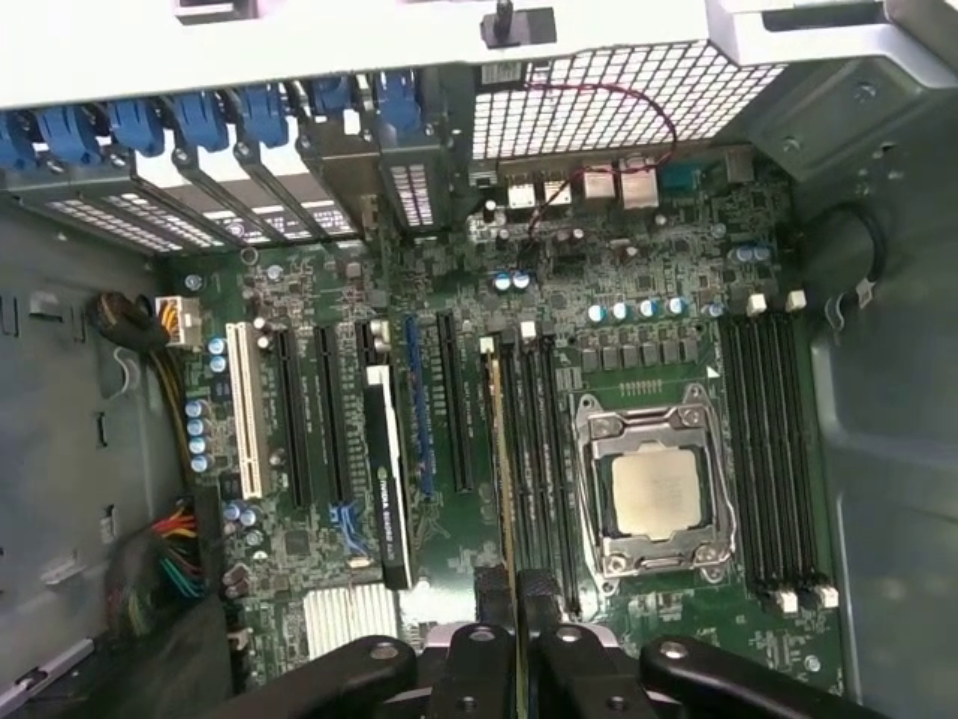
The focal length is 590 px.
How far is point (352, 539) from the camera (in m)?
0.285
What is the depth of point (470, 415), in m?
0.301
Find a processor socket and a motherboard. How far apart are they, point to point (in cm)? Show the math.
Processor socket: pixel (654, 487), depth ≈ 29.5 cm
Motherboard: pixel (301, 298), depth ≈ 30.0 cm
Gap across the image ≈ 20.1 cm
Depth gap = 30.0 - 29.5 = 0.5 cm
Straight-line distance = sqrt(gap across the image^2 + depth gap^2) = sqrt(20.1^2 + 0.5^2) = 20.1 cm
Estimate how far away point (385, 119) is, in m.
0.187
